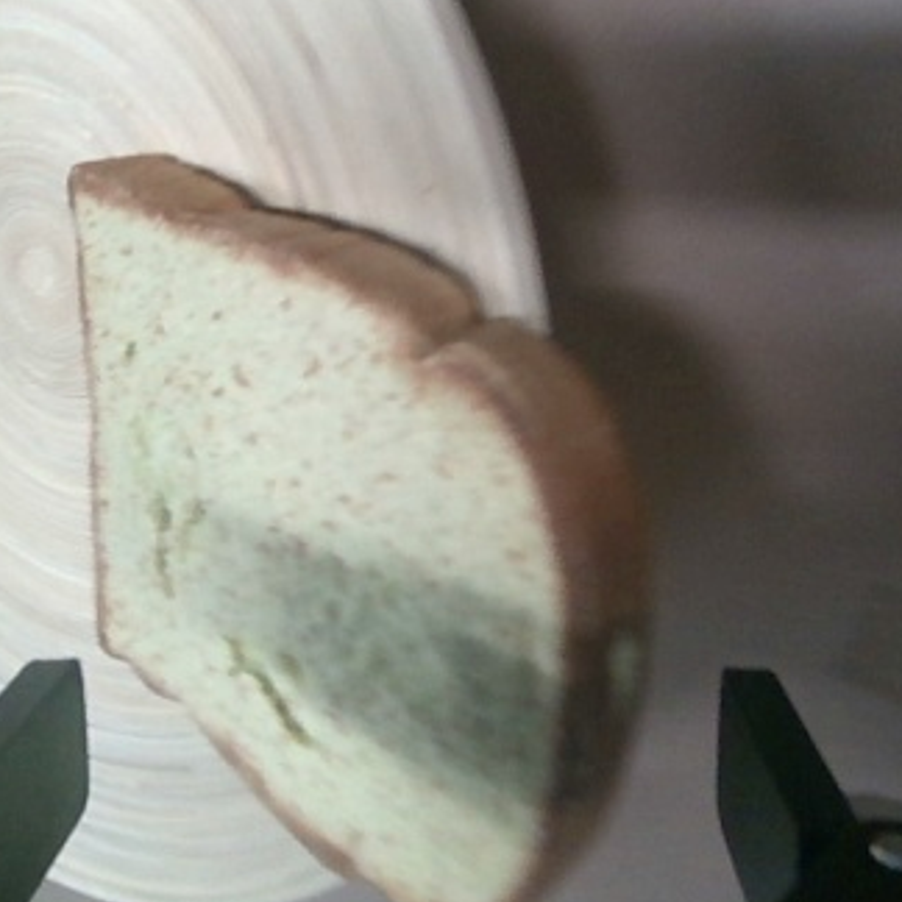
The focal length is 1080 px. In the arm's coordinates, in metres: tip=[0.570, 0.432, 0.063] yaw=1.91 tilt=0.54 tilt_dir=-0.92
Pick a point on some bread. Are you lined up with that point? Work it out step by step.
Bread: pixel (374, 535)
Spot straight below the gripper: (413, 693)
Gap right in the picture ~ -0.008 m
Gap up in the picture ~ 0.023 m
Picture right, in the arm's axes = (cos(yaw), sin(yaw)) = (cos(1.91), sin(1.91)) = (-0.333, 0.943)
Picture up, in the arm's axes = (-sin(yaw), cos(yaw)) = (-0.943, -0.333)
Move = gap right * picture right + gap up * picture up = -0.008 * (-0.333, 0.943) + 0.023 * (-0.943, -0.333) = (-0.019, -0.015) m
Target = tip + move = (0.570, 0.432) + (-0.019, -0.015) = (0.551, 0.417) m
Length of the move = sqrt((-0.019)**2 + (-0.015)**2) = 0.024 m
Lined up (within 0.02 m)? 0.024 >= 0.02, so no
